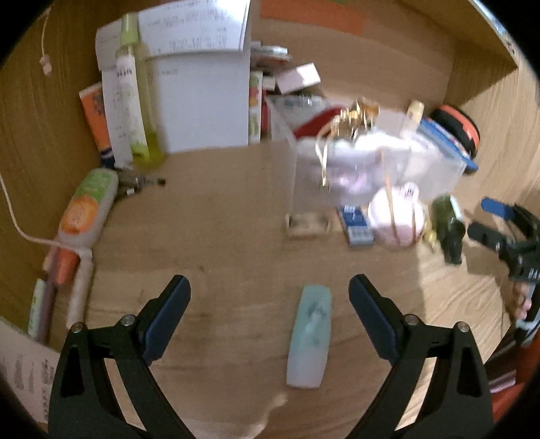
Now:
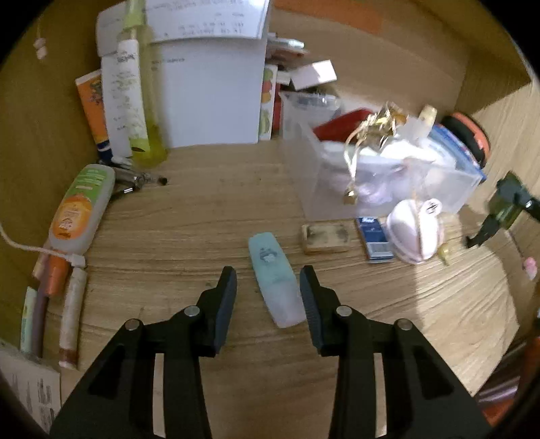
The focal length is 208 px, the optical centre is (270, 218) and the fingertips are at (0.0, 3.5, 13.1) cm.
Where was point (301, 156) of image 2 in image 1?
[283, 153]
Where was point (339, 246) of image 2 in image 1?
[319, 232]
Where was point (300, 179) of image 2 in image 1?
[283, 174]
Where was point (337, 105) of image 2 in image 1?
[323, 105]
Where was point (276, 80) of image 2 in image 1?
[262, 86]
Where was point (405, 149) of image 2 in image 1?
[379, 140]
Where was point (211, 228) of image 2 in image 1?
[204, 221]
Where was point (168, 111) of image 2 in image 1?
[164, 119]
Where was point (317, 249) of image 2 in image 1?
[299, 235]
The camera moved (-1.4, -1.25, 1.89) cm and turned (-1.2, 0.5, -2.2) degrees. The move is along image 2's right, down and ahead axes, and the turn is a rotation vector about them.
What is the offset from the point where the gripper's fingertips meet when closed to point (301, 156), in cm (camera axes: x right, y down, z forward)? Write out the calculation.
Same point in image 1: (283, 153)
Lens distortion: small
Corrected for the turn = (283, 153) rotated by (1.2, -0.5, 2.2) degrees = (284, 149)
Disparity in x = 284 - 301 = -17 px
Pixels from centre = 284 - 270 = 14 px
Depth = (focal length * move right - pixels from centre * move ahead) / disparity = (208 * (-1.4) - 14 * 1.89) / (-17) = (-291.2 - 26.46) / (-17) = -317.66 / (-17) = 18.7 cm
Right of the camera: about 2.9 cm
Down from the camera: about -5.8 cm
From the fingertips = (right, down, depth) - fingertips = (2.9, -5.8, 18.7) - (0.0, 3.5, 13.1) = (2.9, -9.3, 5.6) cm
Between the fingers? no
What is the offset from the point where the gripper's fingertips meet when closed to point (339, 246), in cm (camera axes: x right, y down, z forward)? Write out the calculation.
Same point in image 1: (319, 232)
Lens distortion: too large to triangulate
Depth by eye: about 15.9 cm
Right of the camera: about 5.5 cm
Down from the camera: about 2.2 cm
From the fingertips = (right, down, depth) - fingertips = (5.5, 2.2, 15.9) - (0.0, 3.5, 13.1) = (5.5, -1.3, 2.8) cm
Between the fingers? no
